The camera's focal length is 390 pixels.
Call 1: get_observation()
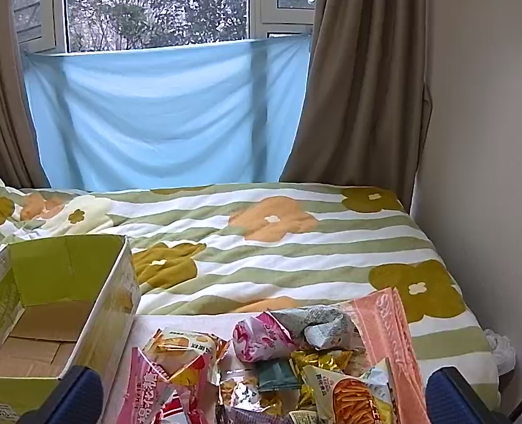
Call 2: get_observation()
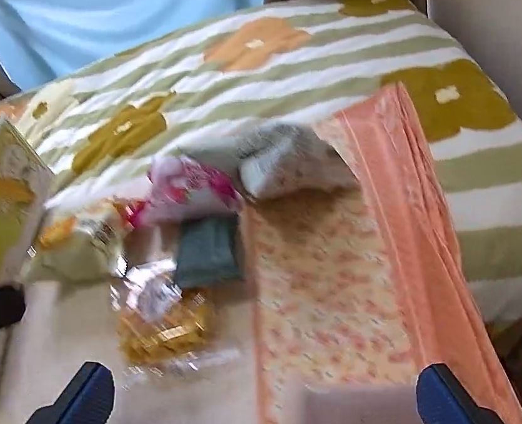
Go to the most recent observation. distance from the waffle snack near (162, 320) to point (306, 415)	12.3 cm
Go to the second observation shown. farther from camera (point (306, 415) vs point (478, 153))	point (478, 153)
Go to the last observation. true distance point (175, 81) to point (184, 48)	16.3 cm
